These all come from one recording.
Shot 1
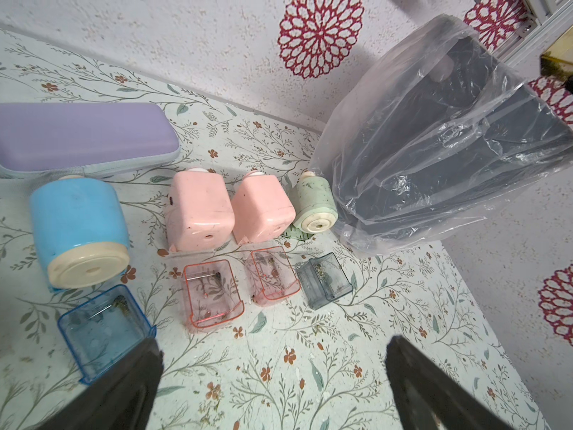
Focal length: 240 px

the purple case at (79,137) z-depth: 23.3 centimetres
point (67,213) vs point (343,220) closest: Point (67,213)
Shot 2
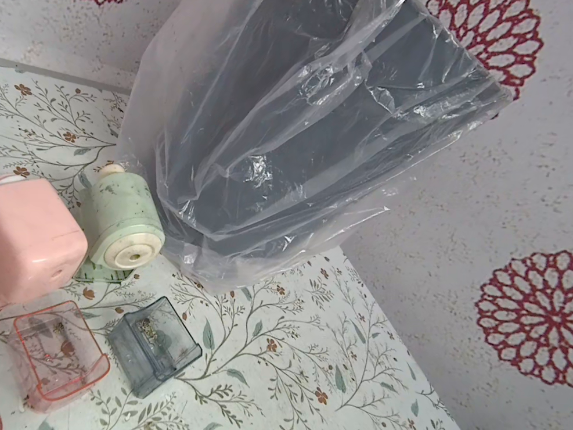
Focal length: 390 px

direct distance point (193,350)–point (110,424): 8.4 centimetres
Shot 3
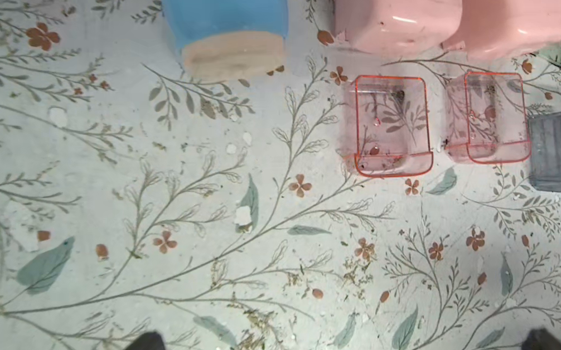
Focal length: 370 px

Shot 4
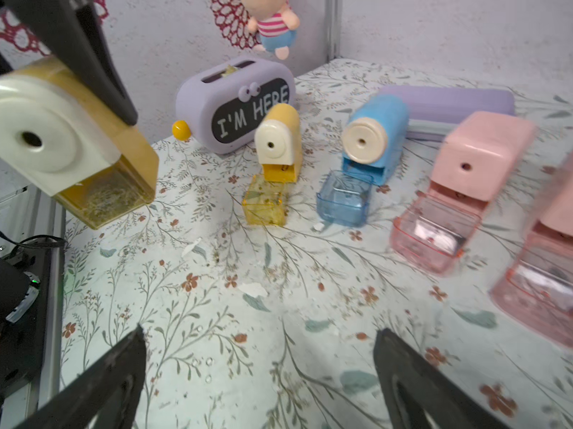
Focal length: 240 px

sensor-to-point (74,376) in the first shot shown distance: 18.1 centimetres
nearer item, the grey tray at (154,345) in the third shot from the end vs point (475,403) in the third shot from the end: The grey tray at (154,345) in the third shot from the end
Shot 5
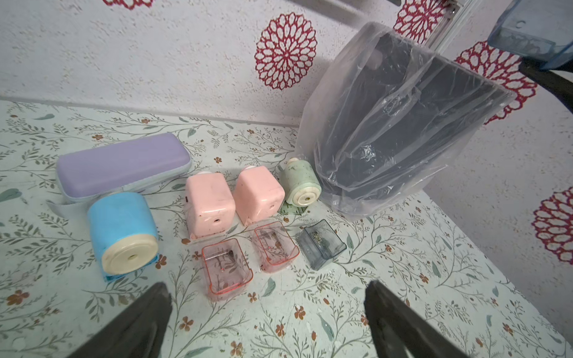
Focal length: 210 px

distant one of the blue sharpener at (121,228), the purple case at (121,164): The purple case
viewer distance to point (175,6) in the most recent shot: 36.2 centimetres
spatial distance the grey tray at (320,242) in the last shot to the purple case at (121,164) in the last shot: 32.7 centimetres
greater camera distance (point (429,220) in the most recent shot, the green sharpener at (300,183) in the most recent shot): Point (429,220) in the most recent shot
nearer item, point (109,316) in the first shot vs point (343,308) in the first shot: Point (109,316) in the first shot
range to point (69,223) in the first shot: 15.8 centimetres
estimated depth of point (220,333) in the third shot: 25.2 centimetres
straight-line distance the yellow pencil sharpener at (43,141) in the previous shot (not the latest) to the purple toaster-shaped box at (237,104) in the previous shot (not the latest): 29.9 centimetres
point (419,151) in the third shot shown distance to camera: 25.8 centimetres
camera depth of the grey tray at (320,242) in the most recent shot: 36.6 centimetres
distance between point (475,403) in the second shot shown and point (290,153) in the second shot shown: 57.3 centimetres
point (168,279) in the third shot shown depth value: 24.7 centimetres
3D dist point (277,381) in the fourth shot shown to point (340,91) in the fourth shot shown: 50.7 centimetres
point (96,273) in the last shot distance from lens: 22.5 centimetres
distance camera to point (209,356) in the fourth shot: 20.0 centimetres
